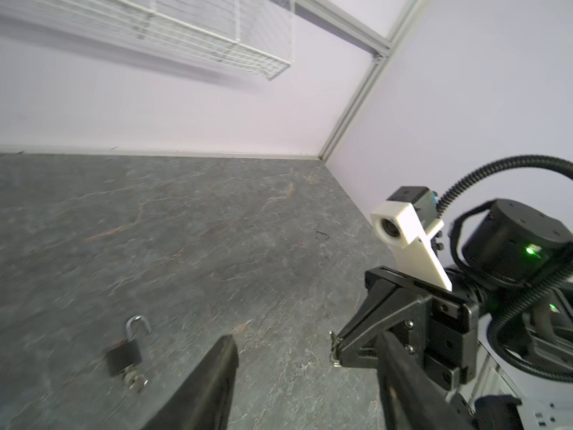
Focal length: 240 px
<question>What depth does the camera see the spot at x=170, y=256 at?
[A] 1256 mm
[B] 742 mm
[C] 438 mm
[D] 259 mm</question>
<answer>C</answer>
<question>Now determine: the spot at x=392, y=307 or the spot at x=172, y=391, which is farther from the camera?
[A] the spot at x=392, y=307
[B] the spot at x=172, y=391</question>
<answer>B</answer>
<question>Tell me if the spot at x=549, y=242 is farther away than the spot at x=134, y=91.
[A] Yes
[B] No</question>
<answer>B</answer>
<question>Which of these two is further from the camera: the spot at x=171, y=293, the spot at x=140, y=176?
[A] the spot at x=171, y=293
[B] the spot at x=140, y=176</question>
<answer>B</answer>
